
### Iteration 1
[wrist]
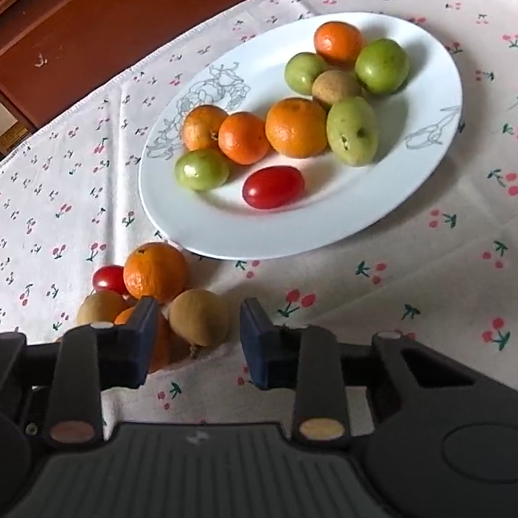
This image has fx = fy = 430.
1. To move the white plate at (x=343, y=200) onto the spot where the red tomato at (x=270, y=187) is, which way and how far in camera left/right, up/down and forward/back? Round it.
Left by 3 centimetres / up by 1 centimetre / forward by 2 centimetres

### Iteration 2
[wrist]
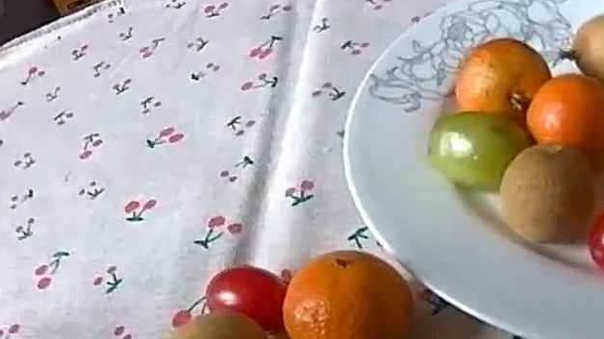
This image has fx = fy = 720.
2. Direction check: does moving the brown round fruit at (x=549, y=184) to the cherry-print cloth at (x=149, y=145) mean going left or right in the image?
Left
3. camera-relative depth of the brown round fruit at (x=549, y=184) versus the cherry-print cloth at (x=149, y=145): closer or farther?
Closer
